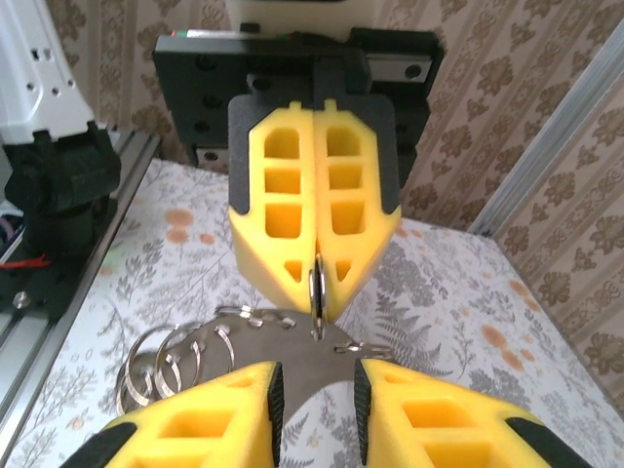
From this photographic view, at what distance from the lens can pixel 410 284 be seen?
603 mm

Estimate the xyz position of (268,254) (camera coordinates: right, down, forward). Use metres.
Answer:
(-0.013, 0.006, 0.107)

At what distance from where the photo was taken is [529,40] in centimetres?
65.1

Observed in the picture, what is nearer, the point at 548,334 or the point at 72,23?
the point at 72,23

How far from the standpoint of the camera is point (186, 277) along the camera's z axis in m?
0.46

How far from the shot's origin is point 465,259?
719 mm

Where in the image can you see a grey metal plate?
[293, 356]

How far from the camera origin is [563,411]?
0.50 meters

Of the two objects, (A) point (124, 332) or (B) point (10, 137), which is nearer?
(B) point (10, 137)

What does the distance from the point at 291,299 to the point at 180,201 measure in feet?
1.66

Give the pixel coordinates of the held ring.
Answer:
[316,282]

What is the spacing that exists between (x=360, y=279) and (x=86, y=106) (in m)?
0.36

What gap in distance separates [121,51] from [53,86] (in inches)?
12.66

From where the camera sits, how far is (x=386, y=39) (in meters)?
0.14

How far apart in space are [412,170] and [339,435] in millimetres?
565

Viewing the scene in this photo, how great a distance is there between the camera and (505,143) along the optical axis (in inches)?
30.56

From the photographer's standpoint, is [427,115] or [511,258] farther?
[511,258]

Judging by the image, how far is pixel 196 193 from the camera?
598mm

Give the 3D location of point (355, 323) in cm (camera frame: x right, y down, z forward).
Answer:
(5.3, 11.7, 49.8)
